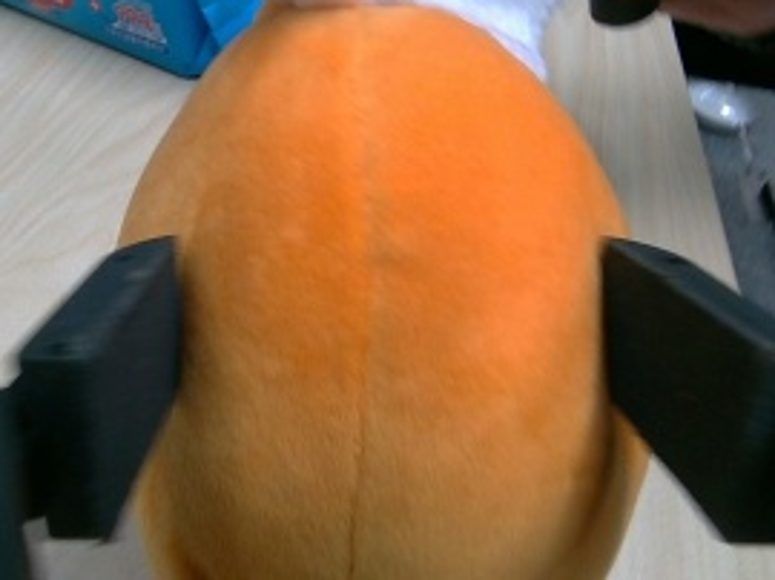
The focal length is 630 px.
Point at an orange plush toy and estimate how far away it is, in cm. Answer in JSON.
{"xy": [371, 291], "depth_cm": 7.7}
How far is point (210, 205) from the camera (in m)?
0.087
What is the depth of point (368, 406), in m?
0.074
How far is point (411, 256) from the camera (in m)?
0.078
